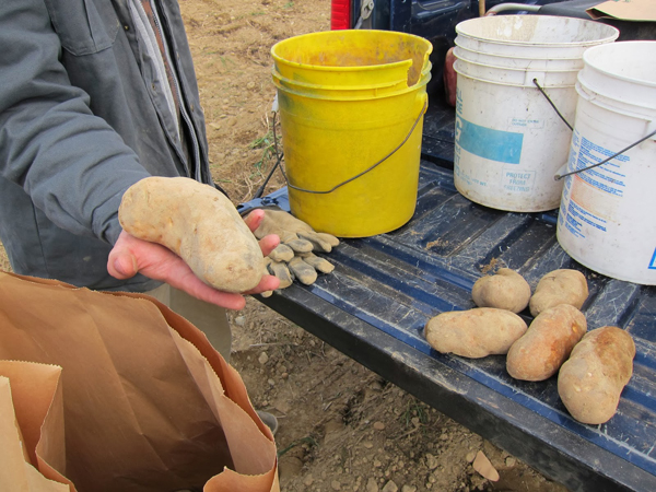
Need the white plastic bucket at (517, 107)'s length.
[a] 0.2 m
[b] 0.3 m
b
What's the depth of the white plastic bucket at (517, 107) in this frame?
[a] 2.6 m
[b] 1.4 m
b
What is the direct line distance between the white plastic bucket at (517, 107) and the yellow bucket handle at (367, 168)?
[a] 0.1 m
[b] 0.3 m
b
what length is the yellow plastic bucket at (353, 131)
[a] 1.2 m
[b] 0.7 m
[c] 2.1 m
[d] 0.4 m
d
Let me know whether the yellow plastic bucket at (353, 131) exceeds 0.49 m in width.
[a] Yes
[b] No
b
